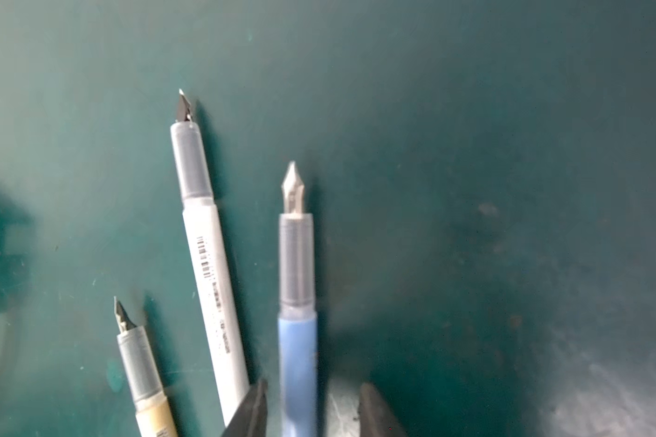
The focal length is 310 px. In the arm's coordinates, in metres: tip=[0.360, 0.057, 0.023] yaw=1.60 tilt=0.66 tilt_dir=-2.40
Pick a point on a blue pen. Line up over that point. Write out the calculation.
Blue pen: pixel (298, 365)
Spot straight below the gripper: (318, 393)
Gap right in the image: about -0.006 m
Gap up in the image: about 0.009 m
Image right, in the arm's axes = (cos(yaw), sin(yaw)) = (cos(1.60), sin(1.60)) = (-0.029, 1.000)
Image up, in the arm's axes = (-sin(yaw), cos(yaw)) = (-1.000, -0.029)
Move = gap right * image right + gap up * image up = -0.006 * (-0.029, 1.000) + 0.009 * (-1.000, -0.029) = (-0.009, -0.006) m
Goal = tip + move = (0.360, 0.057) + (-0.009, -0.006) = (0.351, 0.051) m
Length of the move = sqrt((-0.009)^2 + (-0.006)^2) = 0.011 m
Lined up before the move (within 0.02 m)? 0.011 < 0.02, so yes
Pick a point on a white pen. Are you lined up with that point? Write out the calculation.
White pen: pixel (210, 268)
Spot straight below the gripper: (318, 393)
Gap right in the image: about -0.041 m
Gap up in the image: about 0.035 m
Image right, in the arm's axes = (cos(yaw), sin(yaw)) = (cos(1.60), sin(1.60)) = (-0.029, 1.000)
Image up, in the arm's axes = (-sin(yaw), cos(yaw)) = (-1.000, -0.029)
Move = gap right * image right + gap up * image up = -0.041 * (-0.029, 1.000) + 0.035 * (-1.000, -0.029) = (-0.034, -0.042) m
Goal = tip + move = (0.360, 0.057) + (-0.034, -0.042) = (0.326, 0.015) m
Length of the move = sqrt((-0.034)^2 + (-0.042)^2) = 0.054 m
Lined up (within 0.02 m)? 0.054 >= 0.02, so no
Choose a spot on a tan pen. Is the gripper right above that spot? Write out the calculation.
Tan pen: pixel (149, 403)
Spot straight below the gripper: (318, 393)
Gap right in the image: about -0.074 m
Gap up in the image: about -0.018 m
Image right, in the arm's axes = (cos(yaw), sin(yaw)) = (cos(1.60), sin(1.60)) = (-0.029, 1.000)
Image up, in the arm's axes = (-sin(yaw), cos(yaw)) = (-1.000, -0.029)
Move = gap right * image right + gap up * image up = -0.074 * (-0.029, 1.000) + (-0.018) * (-1.000, -0.029) = (0.020, -0.073) m
Goal = tip + move = (0.360, 0.057) + (0.020, -0.073) = (0.380, -0.016) m
Length of the move = sqrt(0.020^2 + (-0.073)^2) = 0.076 m
Lined up (within 0.02 m)? 0.076 >= 0.02, so no
